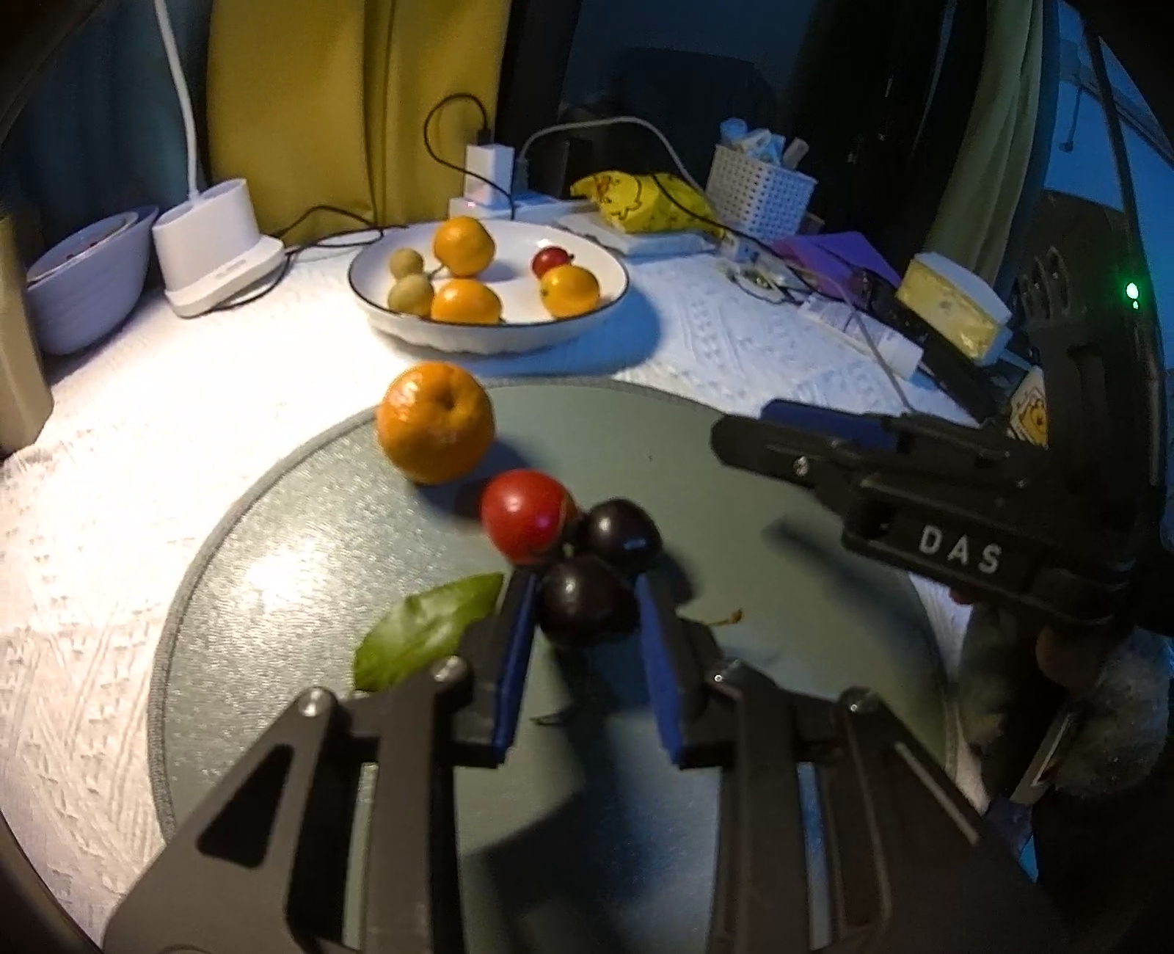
Give a pixel on a white plate, and its distance along the optical axis in inches.
column 520, row 333, 8.2 inches

Where in the image do you see the green leaf, and how far from the camera (in inches)?
column 422, row 635, 4.8 inches

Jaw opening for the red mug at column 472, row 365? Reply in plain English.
This photo doesn't show any red mug.

